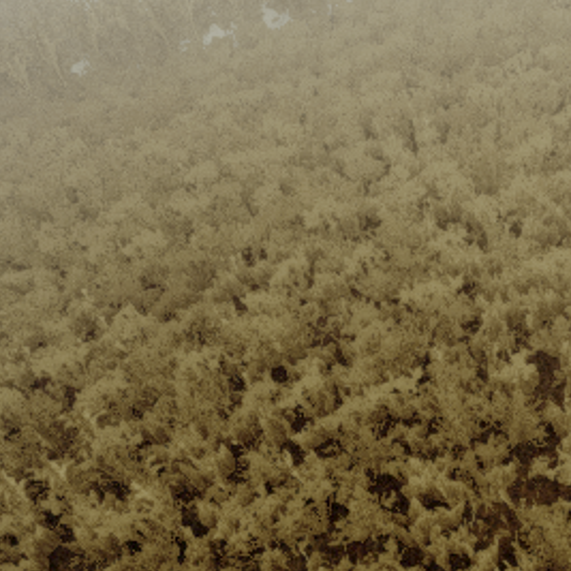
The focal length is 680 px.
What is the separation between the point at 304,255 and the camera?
8900 mm

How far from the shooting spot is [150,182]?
1123cm

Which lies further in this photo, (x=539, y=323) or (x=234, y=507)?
(x=539, y=323)

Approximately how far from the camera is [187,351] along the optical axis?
26.2ft

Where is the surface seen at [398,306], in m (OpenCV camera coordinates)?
(1.29, 0.25, 7.45)

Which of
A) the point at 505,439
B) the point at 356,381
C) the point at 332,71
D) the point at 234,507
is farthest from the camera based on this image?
the point at 332,71

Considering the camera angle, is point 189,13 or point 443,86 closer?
point 443,86

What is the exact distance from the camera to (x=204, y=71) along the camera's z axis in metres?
15.2

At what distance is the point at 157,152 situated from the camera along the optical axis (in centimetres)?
1246

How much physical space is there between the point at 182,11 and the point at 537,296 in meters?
14.2

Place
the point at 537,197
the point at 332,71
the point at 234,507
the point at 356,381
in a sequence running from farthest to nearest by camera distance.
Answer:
the point at 332,71 → the point at 537,197 → the point at 356,381 → the point at 234,507

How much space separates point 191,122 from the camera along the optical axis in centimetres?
1311

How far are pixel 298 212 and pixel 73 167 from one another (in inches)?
194

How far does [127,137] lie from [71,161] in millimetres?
1133

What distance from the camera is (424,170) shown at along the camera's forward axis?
29.3ft

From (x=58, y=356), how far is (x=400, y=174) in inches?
188

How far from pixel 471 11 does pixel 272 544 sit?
34.8 feet

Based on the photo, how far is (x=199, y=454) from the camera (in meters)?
6.88

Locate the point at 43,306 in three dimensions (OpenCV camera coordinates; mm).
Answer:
(-2990, 300, 9333)

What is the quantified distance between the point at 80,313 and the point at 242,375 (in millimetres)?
3245

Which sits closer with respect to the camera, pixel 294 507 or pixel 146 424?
pixel 294 507

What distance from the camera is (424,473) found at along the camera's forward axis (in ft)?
18.0

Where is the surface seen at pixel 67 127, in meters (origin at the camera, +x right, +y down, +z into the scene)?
(-4.44, -3.29, 15.50)
